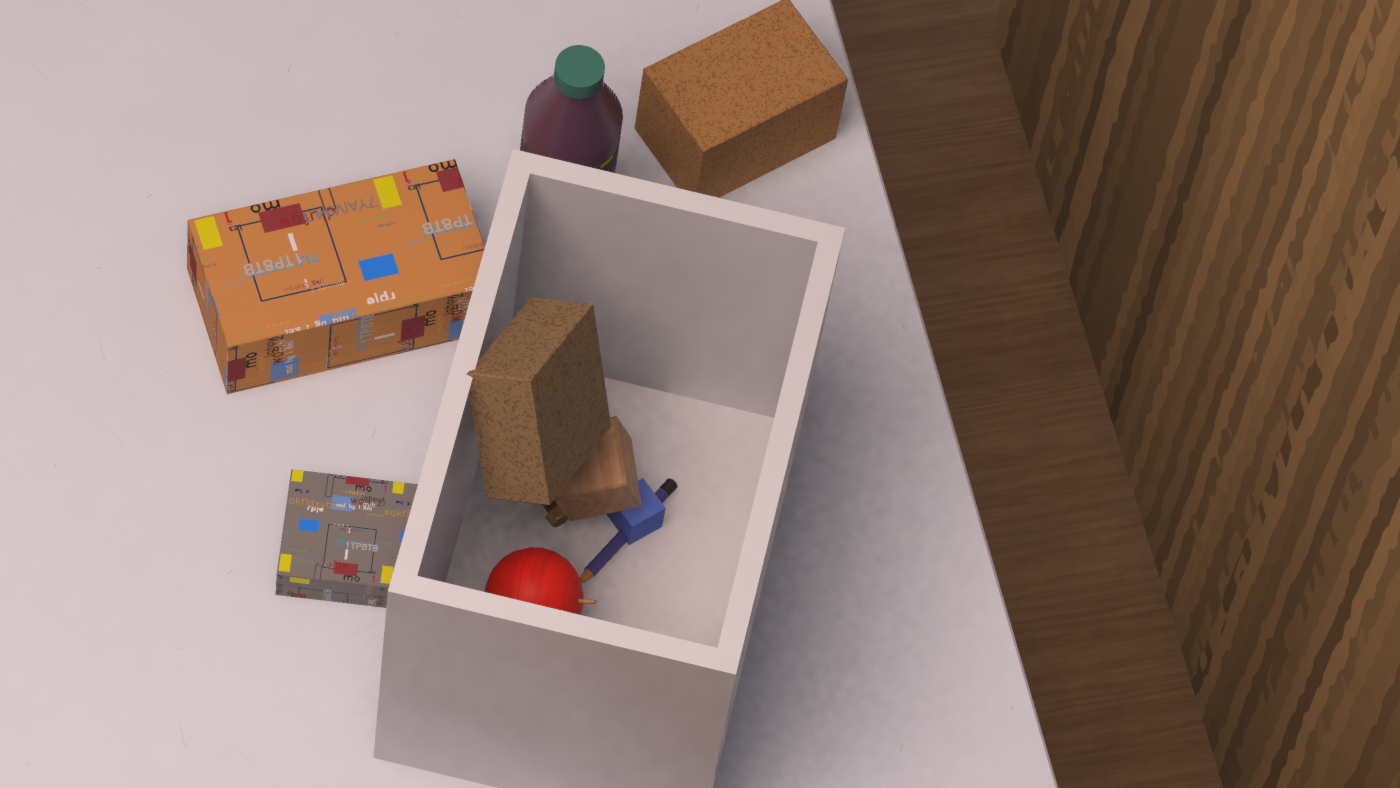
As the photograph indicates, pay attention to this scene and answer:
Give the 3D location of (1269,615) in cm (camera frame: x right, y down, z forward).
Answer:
(41.9, 16.3, 405.2)

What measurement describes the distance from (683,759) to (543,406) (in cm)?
22.1

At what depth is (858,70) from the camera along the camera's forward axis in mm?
4538

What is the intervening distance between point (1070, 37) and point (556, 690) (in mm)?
1329

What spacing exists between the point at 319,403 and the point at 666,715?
1.220 feet

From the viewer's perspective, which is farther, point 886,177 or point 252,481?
point 886,177

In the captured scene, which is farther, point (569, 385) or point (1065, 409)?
point (1065, 409)

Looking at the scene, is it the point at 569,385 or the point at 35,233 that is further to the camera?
the point at 35,233

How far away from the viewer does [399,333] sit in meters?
3.38

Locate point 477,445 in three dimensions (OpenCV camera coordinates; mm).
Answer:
(-134, 31, 3326)

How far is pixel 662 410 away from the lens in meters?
3.40

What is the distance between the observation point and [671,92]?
3.43 meters

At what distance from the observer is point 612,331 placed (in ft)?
11.01

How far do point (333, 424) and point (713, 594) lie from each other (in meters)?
0.26

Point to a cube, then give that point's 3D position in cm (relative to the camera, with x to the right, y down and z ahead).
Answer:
(603, 478), at (-5.8, 5.1, 329.6)

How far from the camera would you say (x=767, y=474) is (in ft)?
10.29

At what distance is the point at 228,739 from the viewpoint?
3.27 m

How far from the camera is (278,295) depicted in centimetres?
334.9
